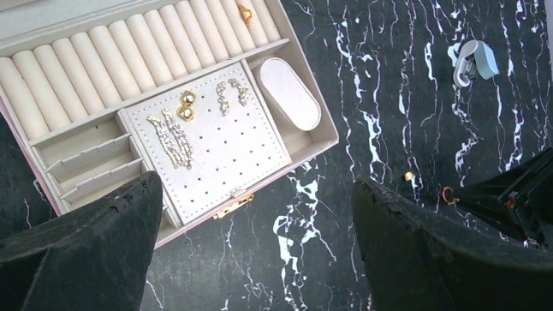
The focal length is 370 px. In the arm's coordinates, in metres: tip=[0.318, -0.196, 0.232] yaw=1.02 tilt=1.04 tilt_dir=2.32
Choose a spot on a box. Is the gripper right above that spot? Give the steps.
Box: at (7, 16)
Where the gripper would land: (179, 179)
Error right in the image ≈ -0.117 m
Error up in the image ≈ 0.106 m
Image right, in the arm's axes = (cos(yaw), sin(yaw)) = (cos(1.02), sin(1.02)) = (0.523, 0.852)
Image up, in the arm's axes = (-sin(yaw), cos(yaw)) = (-0.852, 0.523)
Move = error right * image right + error up * image up = -0.117 * (0.523, 0.852) + 0.106 * (-0.852, 0.523) = (-0.152, -0.044) m
Target = tip + move = (0.318, -0.196) + (-0.152, -0.044) = (0.166, -0.240) m
Length of the move = sqrt((-0.152)^2 + (-0.044)^2) = 0.158 m
Lined up (within 0.02 m)? 0.158 >= 0.02, so no
